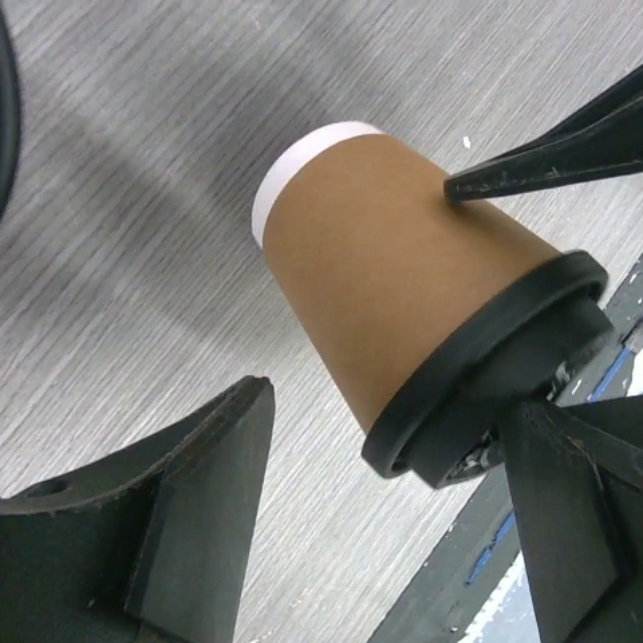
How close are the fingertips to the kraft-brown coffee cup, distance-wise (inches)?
1.4 inches
